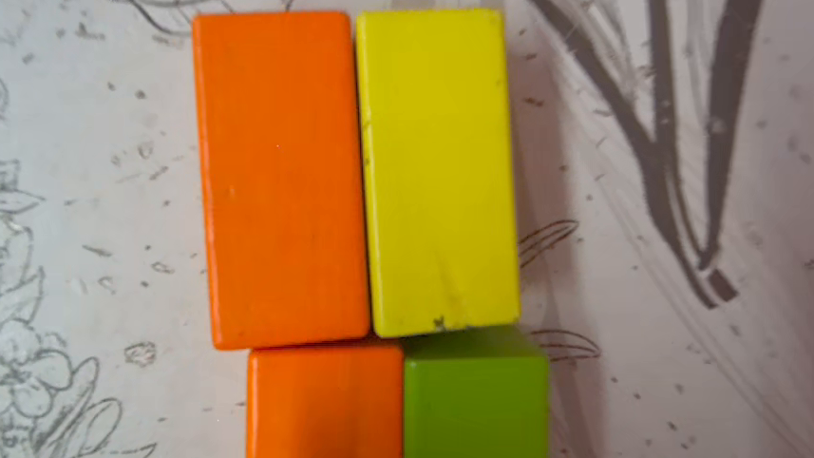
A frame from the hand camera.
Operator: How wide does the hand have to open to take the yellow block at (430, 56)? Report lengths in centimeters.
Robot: 2.9
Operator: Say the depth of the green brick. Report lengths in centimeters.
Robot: 12.8
